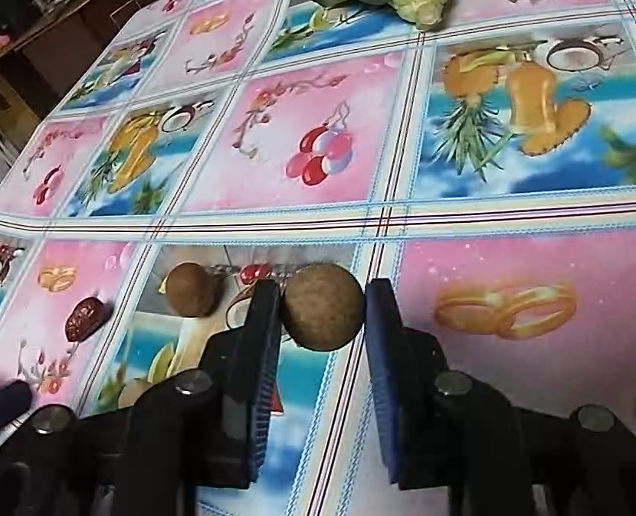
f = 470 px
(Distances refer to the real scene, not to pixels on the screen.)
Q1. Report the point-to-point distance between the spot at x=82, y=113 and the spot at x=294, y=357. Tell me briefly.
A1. They're about 405 mm apart.

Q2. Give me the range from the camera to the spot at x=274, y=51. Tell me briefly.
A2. About 351 mm from the camera.

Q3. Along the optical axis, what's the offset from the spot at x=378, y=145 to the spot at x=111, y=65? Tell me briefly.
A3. 258 mm.

